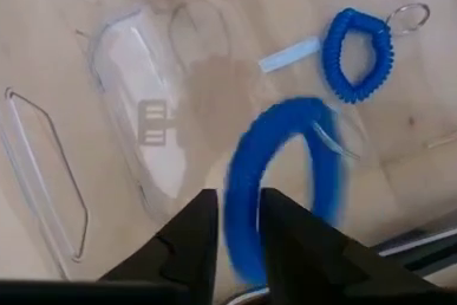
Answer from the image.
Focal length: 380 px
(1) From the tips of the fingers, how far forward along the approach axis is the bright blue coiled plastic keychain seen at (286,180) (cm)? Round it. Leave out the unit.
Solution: 13
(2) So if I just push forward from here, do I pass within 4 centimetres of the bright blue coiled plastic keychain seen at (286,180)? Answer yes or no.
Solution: no
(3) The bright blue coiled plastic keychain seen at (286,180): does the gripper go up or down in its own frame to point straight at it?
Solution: down
